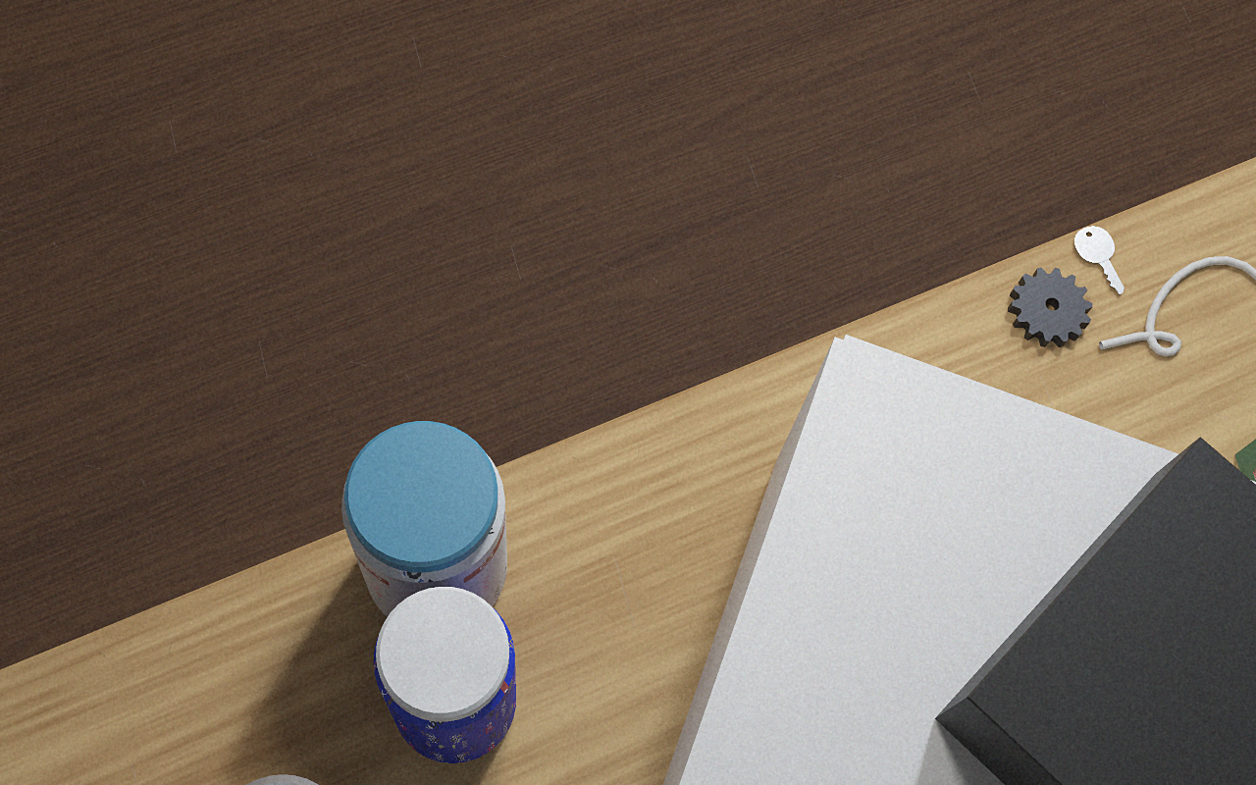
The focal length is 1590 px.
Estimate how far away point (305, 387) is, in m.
1.819
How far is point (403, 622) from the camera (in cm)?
76.4
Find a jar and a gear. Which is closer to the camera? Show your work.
Jar: pixel (426, 514), depth ≈ 78.1 cm
Gear: pixel (1044, 318), depth ≈ 99.4 cm
Depths: 78.1 < 99.4
Closer to the camera: jar
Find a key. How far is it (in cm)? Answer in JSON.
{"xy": [1098, 253], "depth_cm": 102.0}
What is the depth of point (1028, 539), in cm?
75.4
